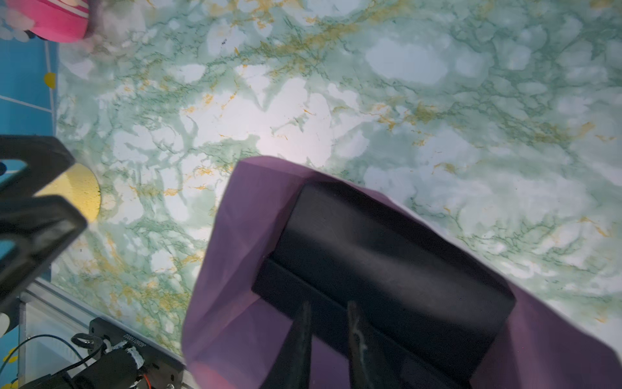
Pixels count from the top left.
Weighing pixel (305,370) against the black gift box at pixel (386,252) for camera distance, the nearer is pixel (305,370).
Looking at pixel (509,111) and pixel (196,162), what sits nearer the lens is pixel (509,111).
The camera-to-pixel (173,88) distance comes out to 12.2 in.
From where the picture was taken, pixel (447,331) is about 4.8 in away.
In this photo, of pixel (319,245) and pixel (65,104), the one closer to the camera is pixel (319,245).
